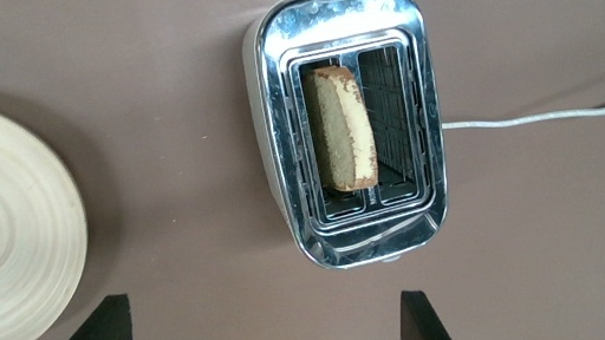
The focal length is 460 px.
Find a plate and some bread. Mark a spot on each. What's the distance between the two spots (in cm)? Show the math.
Plate: pixel (1, 223), depth: about 49.8 cm
Bread: pixel (339, 125), depth: about 36.6 cm
Gap across the image: about 37.4 cm
Depth gap = 49.8 - 36.6 = 13.2 cm
Total distance = sqrt(gap across the image^2 + depth gap^2) = sqrt(37.4^2 + 13.2^2) = 39.7 cm
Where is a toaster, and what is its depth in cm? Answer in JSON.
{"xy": [358, 26], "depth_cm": 38.1}
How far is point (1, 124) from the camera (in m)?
0.468
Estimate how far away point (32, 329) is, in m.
0.521
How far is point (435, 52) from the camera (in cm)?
59.1
